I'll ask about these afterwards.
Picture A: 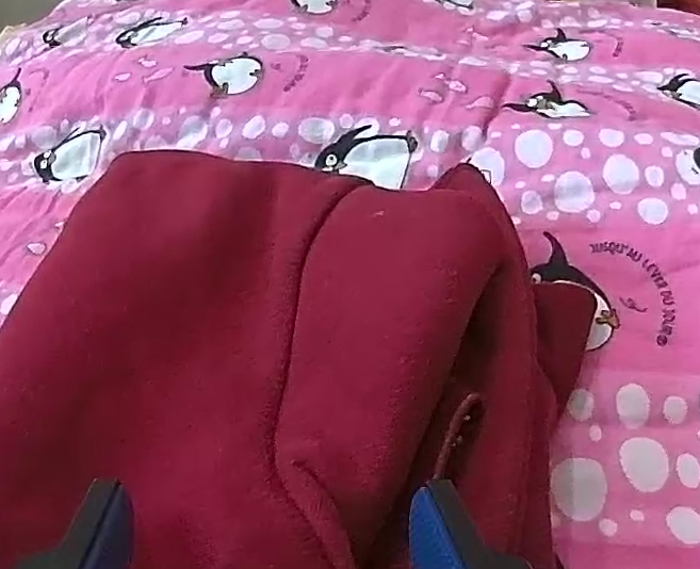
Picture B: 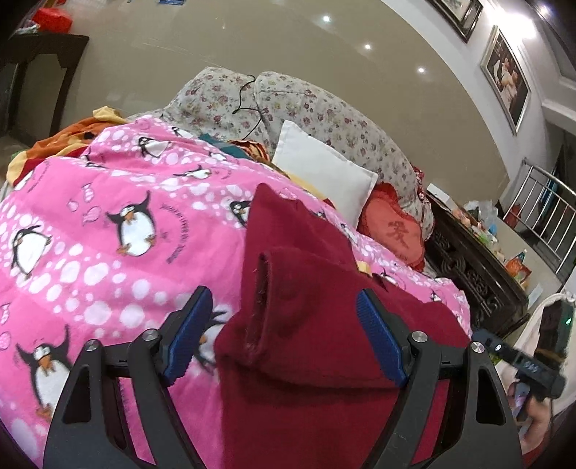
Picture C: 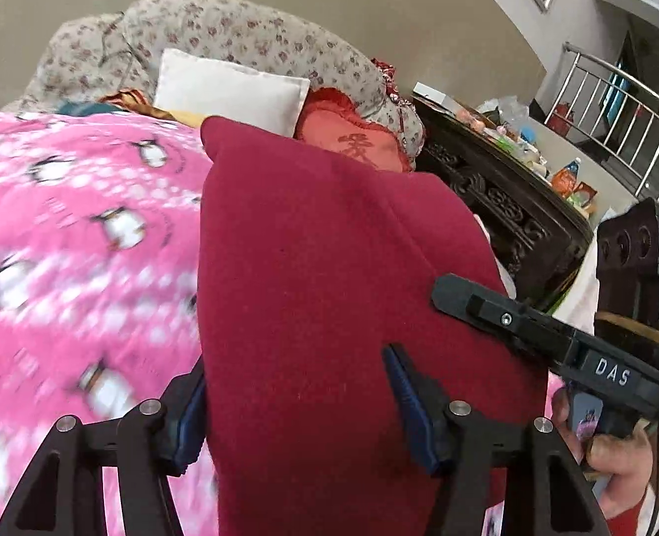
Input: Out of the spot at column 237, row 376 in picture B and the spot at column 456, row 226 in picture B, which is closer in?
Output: the spot at column 237, row 376 in picture B
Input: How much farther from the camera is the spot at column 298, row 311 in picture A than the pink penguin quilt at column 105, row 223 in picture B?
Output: 6.7 centimeters
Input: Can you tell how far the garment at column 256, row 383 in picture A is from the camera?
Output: 18.4 centimeters
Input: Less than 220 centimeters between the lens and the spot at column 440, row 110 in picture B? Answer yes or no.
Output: yes
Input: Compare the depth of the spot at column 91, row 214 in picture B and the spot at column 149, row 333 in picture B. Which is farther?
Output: the spot at column 91, row 214 in picture B
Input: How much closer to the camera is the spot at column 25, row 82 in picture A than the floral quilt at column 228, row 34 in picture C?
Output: 19.8 centimeters
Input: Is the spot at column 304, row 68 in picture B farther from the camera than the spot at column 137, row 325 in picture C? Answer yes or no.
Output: yes
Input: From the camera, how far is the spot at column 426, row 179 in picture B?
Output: 129.6 centimeters
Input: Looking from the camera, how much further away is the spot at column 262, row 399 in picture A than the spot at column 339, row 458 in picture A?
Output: 3.1 centimeters
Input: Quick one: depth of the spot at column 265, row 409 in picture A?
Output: 17.3 centimeters
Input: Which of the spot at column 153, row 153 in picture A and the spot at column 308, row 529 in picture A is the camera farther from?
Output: the spot at column 153, row 153 in picture A
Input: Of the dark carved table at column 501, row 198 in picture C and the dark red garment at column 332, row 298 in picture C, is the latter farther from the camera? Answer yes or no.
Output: no
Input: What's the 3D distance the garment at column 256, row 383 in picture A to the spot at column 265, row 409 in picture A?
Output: 1.3 centimeters
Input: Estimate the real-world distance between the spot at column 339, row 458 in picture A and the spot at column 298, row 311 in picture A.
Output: 6.7 centimeters
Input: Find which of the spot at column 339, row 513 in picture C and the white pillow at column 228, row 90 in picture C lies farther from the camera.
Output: the white pillow at column 228, row 90 in picture C
